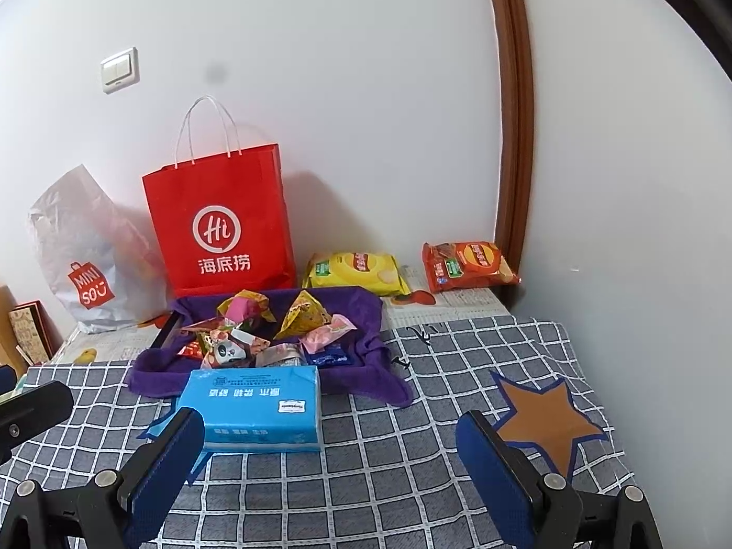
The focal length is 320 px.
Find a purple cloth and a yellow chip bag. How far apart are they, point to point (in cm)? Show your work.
Purple cloth: pixel (165, 382), depth ≈ 38.1 cm
Yellow chip bag: pixel (372, 271), depth ≈ 57.9 cm
Offset across the image ≈ 33.9 cm
Depth offset = 57.9 − 38.1 = 19.8 cm
Distance = √(offset across the image² + depth offset²) = √(33.9² + 19.8²) = 39.3 cm
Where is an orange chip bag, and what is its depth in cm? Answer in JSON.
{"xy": [453, 265], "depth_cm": 58.4}
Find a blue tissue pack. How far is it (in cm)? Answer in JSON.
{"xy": [250, 409], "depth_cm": 31.0}
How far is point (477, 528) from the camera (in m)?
0.229
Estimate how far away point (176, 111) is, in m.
0.476
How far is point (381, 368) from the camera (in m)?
0.376
